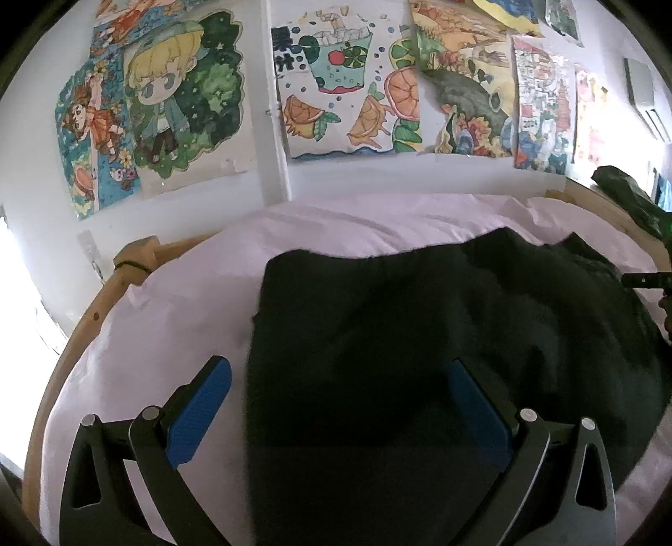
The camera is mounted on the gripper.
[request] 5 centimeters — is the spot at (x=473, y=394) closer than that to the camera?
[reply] no
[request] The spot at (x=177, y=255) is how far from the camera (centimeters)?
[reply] about 43.5 centimeters
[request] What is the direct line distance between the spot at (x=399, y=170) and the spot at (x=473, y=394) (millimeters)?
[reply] about 478 millimeters
